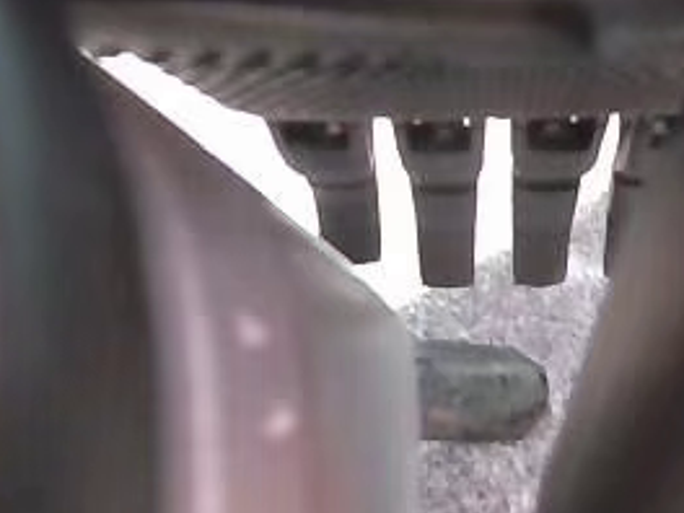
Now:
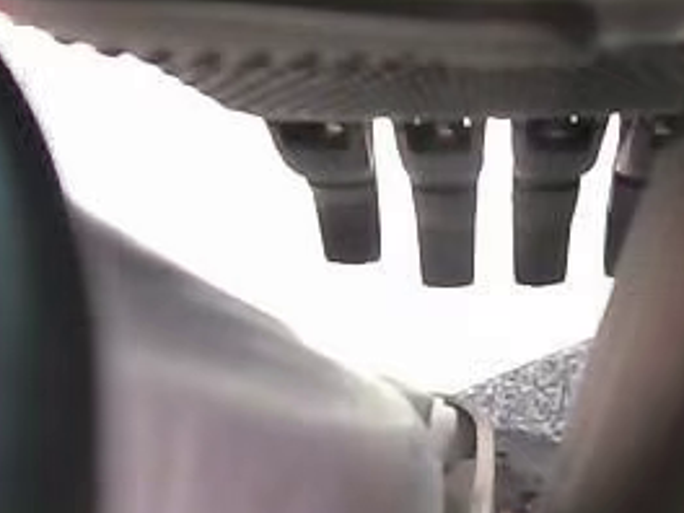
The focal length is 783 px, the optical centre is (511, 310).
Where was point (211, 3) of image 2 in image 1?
on the gripper
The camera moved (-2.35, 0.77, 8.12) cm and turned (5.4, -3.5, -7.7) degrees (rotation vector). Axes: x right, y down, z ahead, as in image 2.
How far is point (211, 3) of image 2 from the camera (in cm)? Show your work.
Same point in image 1: it moves with the camera, so can't triangulate
Estimated depth ≈ 6.5 cm
